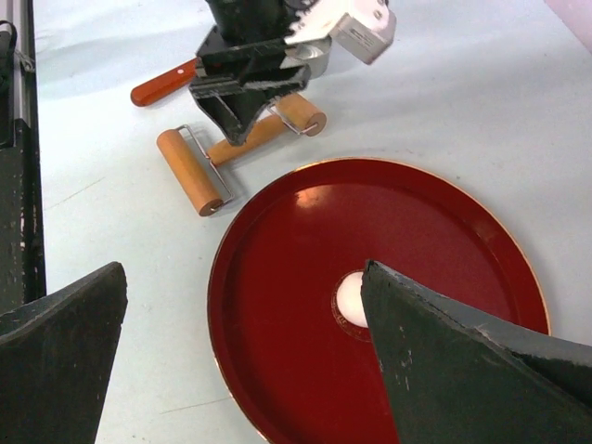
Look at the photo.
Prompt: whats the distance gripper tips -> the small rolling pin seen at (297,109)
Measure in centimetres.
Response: Something like 34.4 centimeters.

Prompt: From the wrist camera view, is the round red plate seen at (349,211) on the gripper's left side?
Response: No.

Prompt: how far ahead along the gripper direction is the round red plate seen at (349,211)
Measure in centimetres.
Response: 19.7 centimeters more.

